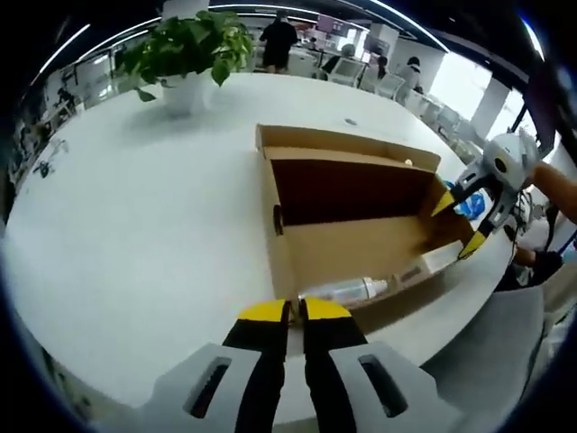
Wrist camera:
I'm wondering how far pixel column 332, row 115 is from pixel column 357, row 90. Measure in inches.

24.0 inches

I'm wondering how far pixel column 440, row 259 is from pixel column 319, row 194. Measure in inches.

7.2 inches

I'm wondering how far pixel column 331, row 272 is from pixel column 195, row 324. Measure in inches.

6.6 inches

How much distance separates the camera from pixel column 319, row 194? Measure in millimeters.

243 millimeters

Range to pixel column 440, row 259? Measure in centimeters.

18.4 centimeters

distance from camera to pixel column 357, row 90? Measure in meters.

0.904 meters

